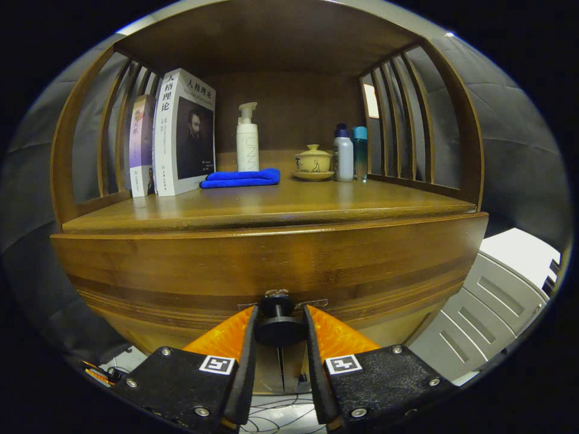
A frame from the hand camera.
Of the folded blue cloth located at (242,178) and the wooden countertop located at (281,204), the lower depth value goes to the wooden countertop.
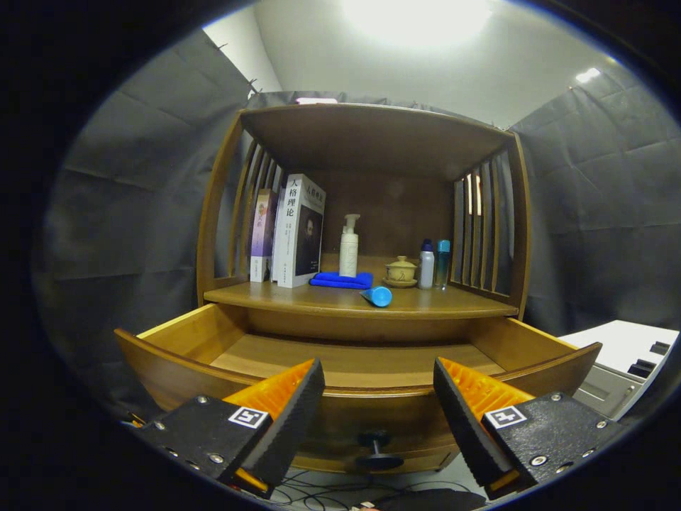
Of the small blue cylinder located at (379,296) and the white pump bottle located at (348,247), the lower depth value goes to the small blue cylinder.
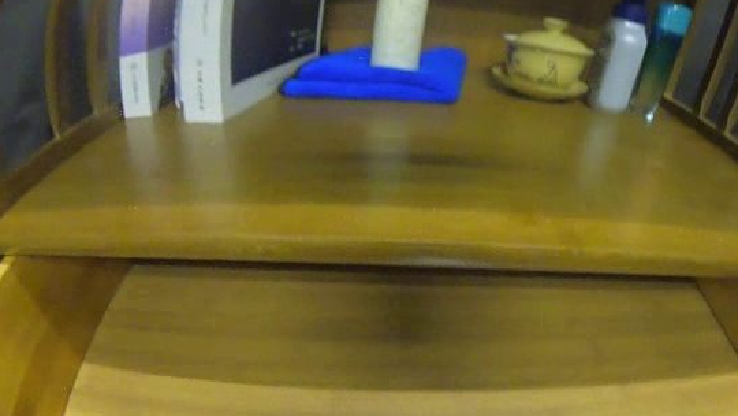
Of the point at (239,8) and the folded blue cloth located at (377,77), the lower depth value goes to the point at (239,8).
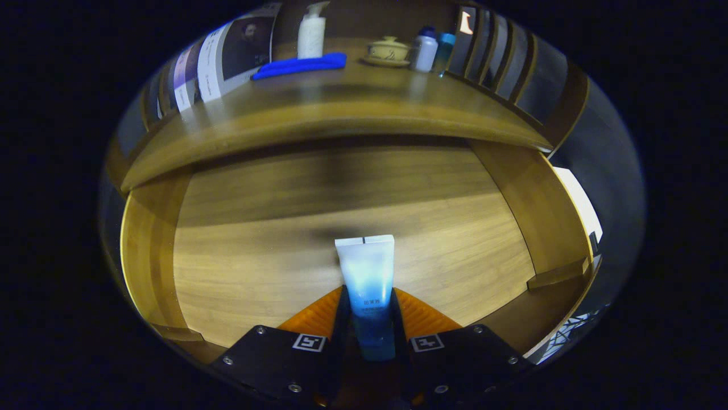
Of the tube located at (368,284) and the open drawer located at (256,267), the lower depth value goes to the tube.
